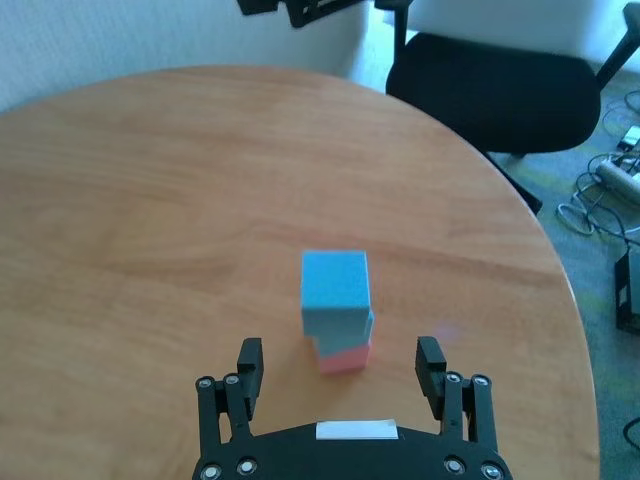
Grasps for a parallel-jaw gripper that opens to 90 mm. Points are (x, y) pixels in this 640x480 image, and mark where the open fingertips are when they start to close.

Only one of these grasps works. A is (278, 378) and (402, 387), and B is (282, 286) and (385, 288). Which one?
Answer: B

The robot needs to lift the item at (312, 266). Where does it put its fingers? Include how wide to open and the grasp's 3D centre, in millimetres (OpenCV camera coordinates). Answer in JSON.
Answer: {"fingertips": [[283, 311], [393, 311]], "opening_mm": 56, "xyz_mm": [12, 34, 199]}

